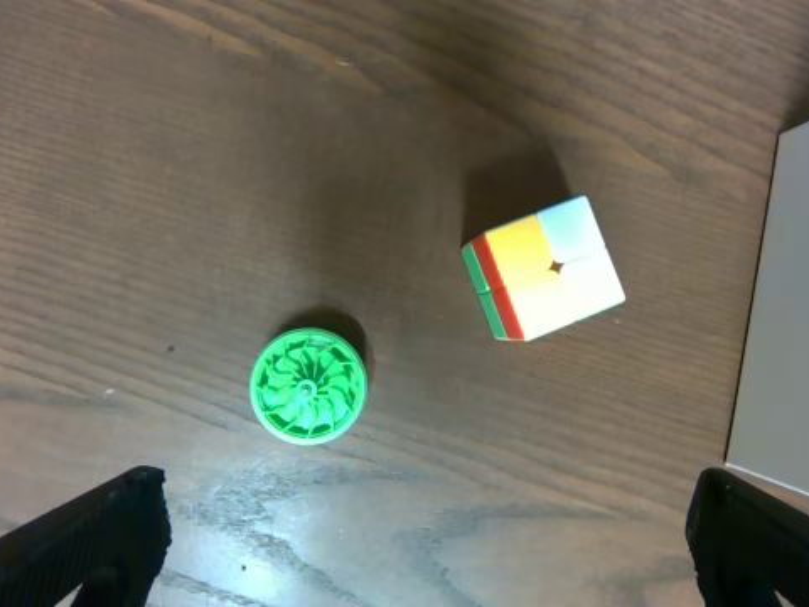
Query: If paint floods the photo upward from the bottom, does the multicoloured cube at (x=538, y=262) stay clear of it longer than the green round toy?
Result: yes
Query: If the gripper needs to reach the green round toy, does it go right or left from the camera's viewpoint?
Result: left
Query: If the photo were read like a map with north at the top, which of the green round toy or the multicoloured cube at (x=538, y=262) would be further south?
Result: the green round toy
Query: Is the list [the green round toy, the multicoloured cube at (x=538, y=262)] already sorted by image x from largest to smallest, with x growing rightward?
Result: no
